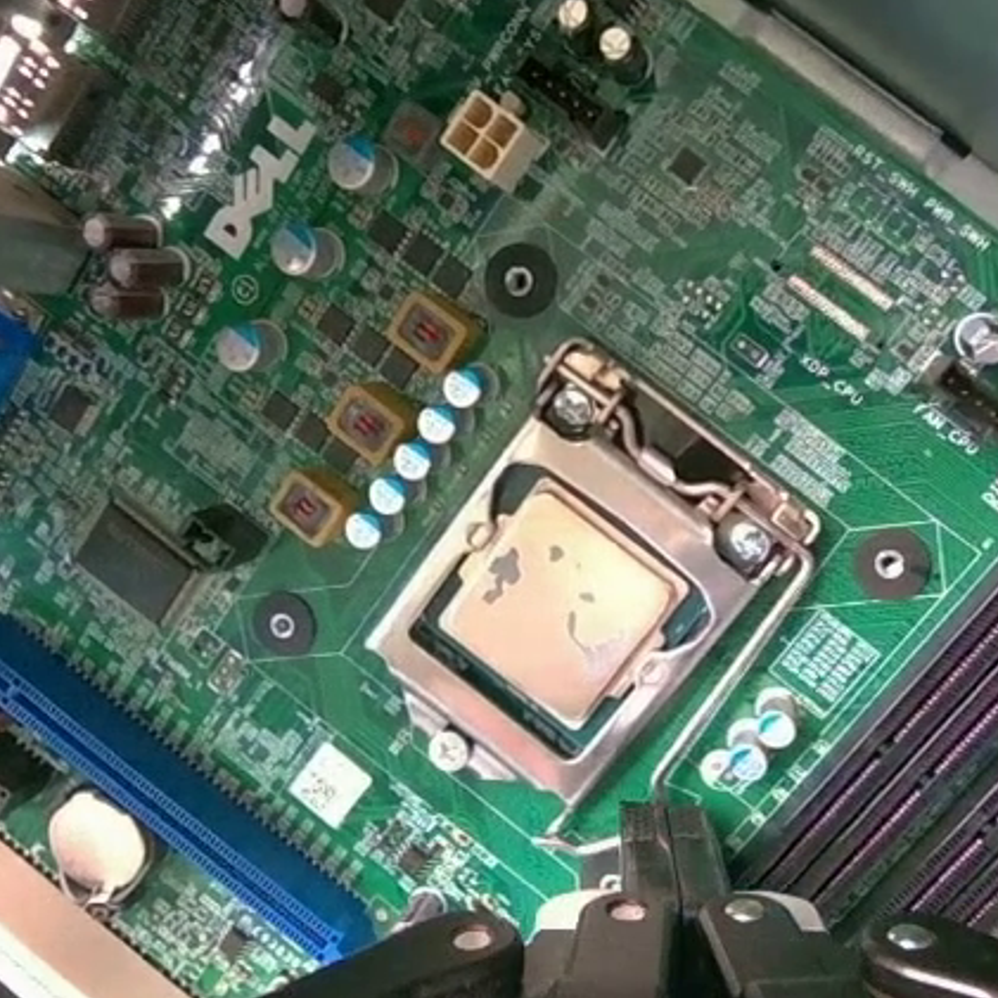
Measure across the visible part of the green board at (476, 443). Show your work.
Real size ≈ 15.6 cm
Endpoints: (239, 795), (745, 47)
Size in the image = √((745 − 239)² + (795 − 47)²) = 903 px
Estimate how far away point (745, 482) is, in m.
0.147
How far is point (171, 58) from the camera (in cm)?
15.5
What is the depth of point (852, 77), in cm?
14.5
